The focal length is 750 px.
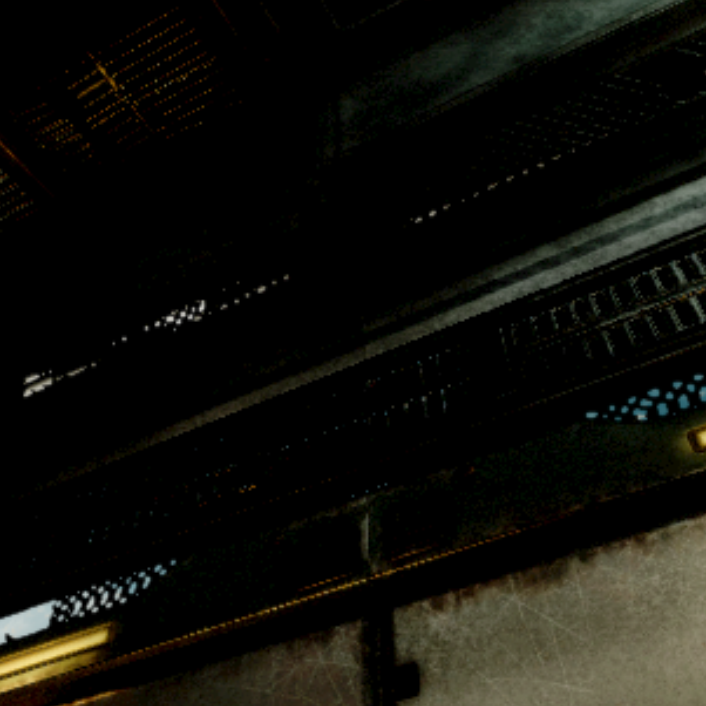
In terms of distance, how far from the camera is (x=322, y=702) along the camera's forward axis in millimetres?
2389

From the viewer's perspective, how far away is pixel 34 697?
3021mm

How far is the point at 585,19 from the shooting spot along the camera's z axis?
330 centimetres

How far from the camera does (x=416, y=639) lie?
7.73ft

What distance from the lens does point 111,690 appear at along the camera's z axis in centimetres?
285

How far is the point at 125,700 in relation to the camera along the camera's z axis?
2.79m

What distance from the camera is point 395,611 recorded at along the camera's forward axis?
8.05 ft

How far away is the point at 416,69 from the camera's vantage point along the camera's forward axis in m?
3.82

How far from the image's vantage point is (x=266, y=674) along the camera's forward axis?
2.56 m
